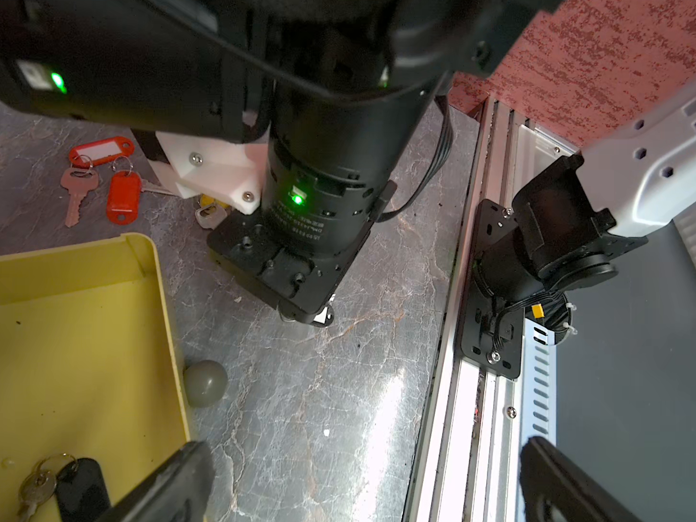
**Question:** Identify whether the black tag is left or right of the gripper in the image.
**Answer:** Left.

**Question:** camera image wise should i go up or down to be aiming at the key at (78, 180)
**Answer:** Up.

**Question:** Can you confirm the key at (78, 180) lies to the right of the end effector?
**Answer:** No.

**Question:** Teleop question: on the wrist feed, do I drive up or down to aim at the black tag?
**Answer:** Down.

